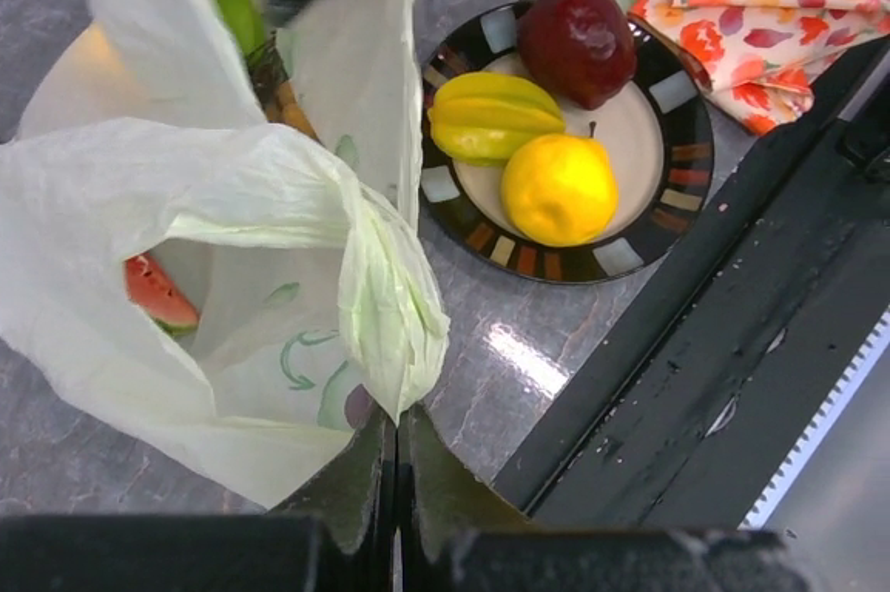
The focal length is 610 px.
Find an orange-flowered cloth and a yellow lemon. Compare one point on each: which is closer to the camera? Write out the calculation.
Orange-flowered cloth: at (764, 25), depth ≈ 44.4 cm
Yellow lemon: at (559, 182), depth ≈ 37.9 cm
Depths: 37.9 < 44.4
Closer to the camera: yellow lemon
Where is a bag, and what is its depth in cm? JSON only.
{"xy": [227, 210], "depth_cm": 15.1}
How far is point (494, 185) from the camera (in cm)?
43.3
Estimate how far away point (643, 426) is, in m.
0.42
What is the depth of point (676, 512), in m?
0.41
